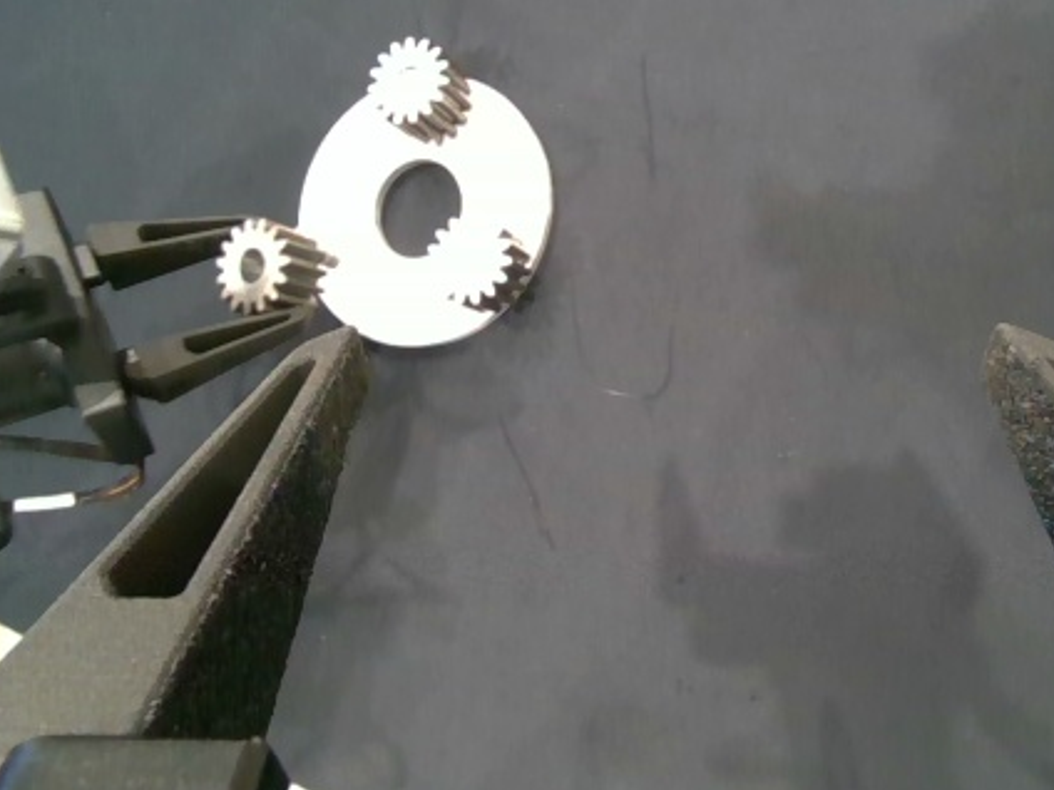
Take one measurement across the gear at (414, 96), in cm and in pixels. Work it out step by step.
Real span ≈ 3.8 cm
Edges: (390, 121), (448, 63)
Apparent span = √((448 - 390)² + (121 - 63)²) = 82 px
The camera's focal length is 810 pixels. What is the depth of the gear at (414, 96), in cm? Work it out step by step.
Distance = focal length · real span / apparent span = 810 · 3.8 / 82 = 37.5 cm
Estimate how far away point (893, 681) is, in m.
0.331
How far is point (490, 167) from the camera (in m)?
0.392
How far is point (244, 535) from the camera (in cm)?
8.3
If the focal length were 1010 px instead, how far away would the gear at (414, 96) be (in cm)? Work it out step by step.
Distance = focal length · real span / apparent span = 1010 · 3.8 / 82 = 46.8 cm
